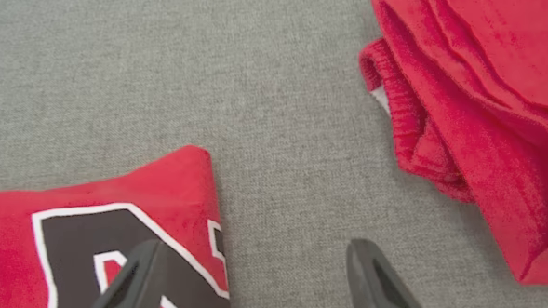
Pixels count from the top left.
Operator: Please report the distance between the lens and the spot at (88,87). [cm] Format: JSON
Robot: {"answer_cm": 23.2}
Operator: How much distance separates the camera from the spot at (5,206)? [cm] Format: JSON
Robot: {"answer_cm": 15.3}
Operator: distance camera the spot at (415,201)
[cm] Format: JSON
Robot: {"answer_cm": 17.3}
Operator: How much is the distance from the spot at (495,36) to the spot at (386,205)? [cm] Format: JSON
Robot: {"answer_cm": 6.9}
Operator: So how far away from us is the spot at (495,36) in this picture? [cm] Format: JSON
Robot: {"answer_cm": 16.2}
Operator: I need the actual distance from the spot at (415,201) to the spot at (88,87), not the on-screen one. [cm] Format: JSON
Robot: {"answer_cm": 16.5}
